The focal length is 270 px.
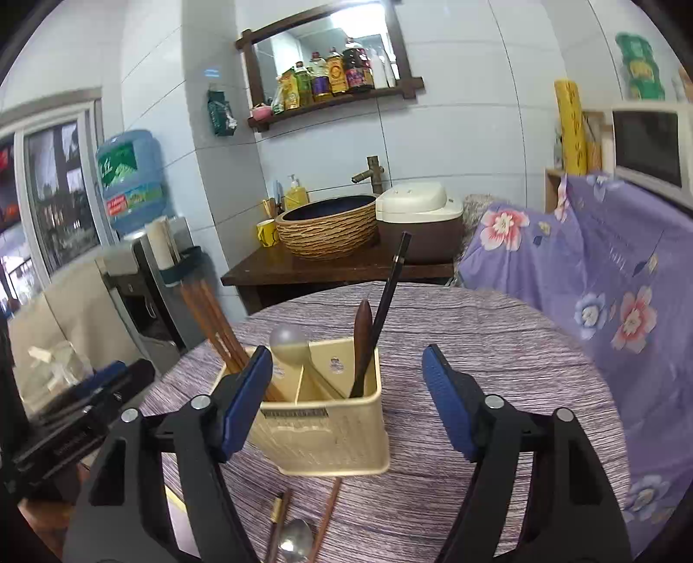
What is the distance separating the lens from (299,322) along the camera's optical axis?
546mm

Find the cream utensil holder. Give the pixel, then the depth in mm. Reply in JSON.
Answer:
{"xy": [322, 416], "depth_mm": 178}

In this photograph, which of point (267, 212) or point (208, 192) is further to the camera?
point (267, 212)

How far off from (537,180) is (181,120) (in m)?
1.44

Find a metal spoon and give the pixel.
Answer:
(296,541)

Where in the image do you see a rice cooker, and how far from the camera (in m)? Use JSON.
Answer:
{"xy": [418, 217], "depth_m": 0.608}

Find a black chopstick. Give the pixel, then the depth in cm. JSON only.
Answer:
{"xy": [388, 303], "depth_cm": 20.5}

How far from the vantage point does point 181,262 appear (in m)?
0.80

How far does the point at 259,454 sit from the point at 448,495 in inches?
9.21

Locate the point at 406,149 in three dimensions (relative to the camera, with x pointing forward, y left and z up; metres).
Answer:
(0.971, -0.239, 0.525)

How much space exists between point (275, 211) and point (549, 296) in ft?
3.68

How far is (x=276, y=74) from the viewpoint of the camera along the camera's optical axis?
93.0 centimetres

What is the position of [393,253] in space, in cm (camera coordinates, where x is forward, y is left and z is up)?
(71.2, -12.6, 7.1)

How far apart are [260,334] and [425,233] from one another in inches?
17.64

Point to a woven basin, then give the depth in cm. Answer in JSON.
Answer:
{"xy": [326, 230], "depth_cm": 76.2}

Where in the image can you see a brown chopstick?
(327, 512)

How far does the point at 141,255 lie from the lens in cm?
70.9

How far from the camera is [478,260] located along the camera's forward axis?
0.63 m

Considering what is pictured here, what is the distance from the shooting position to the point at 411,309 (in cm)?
50.9

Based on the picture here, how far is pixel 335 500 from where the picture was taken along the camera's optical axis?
0.21 metres

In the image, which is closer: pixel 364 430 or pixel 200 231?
pixel 364 430

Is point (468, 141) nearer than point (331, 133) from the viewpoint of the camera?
Yes

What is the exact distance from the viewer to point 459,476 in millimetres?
209
